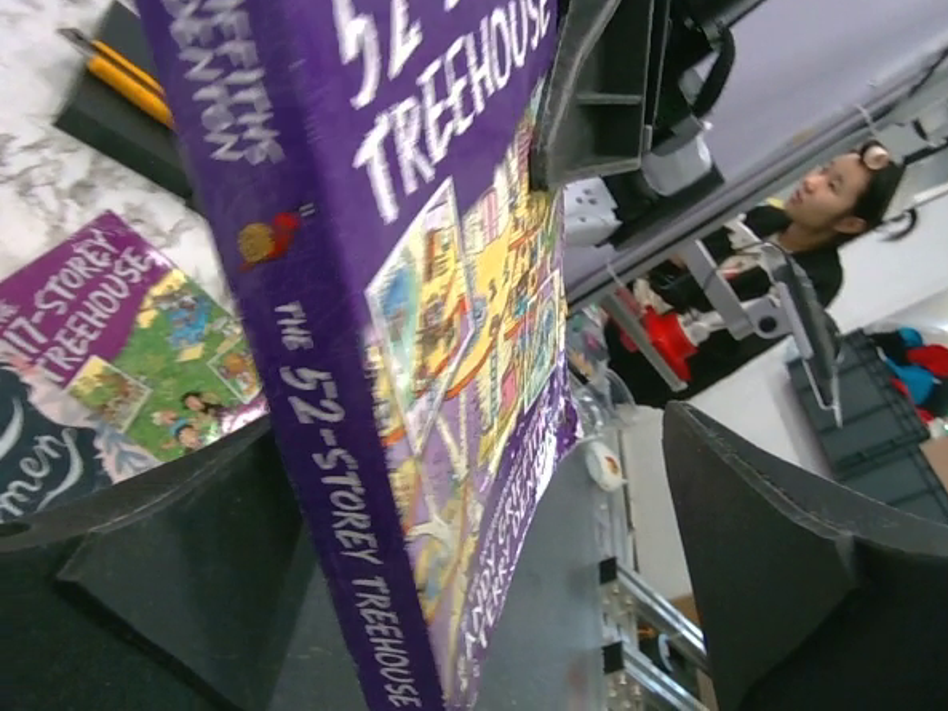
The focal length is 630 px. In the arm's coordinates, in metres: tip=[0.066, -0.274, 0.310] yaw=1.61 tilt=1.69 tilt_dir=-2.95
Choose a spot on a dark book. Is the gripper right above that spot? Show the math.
Dark book: pixel (32, 462)
Going straight down, the gripper lands at: (482, 418)
Error right in the picture ≈ -0.044 m
Error up in the picture ≈ 0.092 m (as if seen from straight overhead; perspective puts the point's pixel below the landing spot)
Picture right, in the arm's axes = (cos(yaw), sin(yaw)) = (cos(1.61), sin(1.61)) = (-0.039, 0.999)
Picture up, in the arm's axes = (-sin(yaw), cos(yaw)) = (-0.999, -0.039)
Move = error right × picture right + error up × picture up = -0.044 × (-0.039, 0.999) + 0.092 × (-0.999, -0.039) = (-0.090, -0.048) m
Goal = tip + move = (0.066, -0.274) + (-0.090, -0.048) = (-0.024, -0.322) m
Length of the move = √((-0.090)² + (-0.048)²) = 0.102 m
Lined up (within 0.02 m)? 0.102 ≥ 0.02, so no
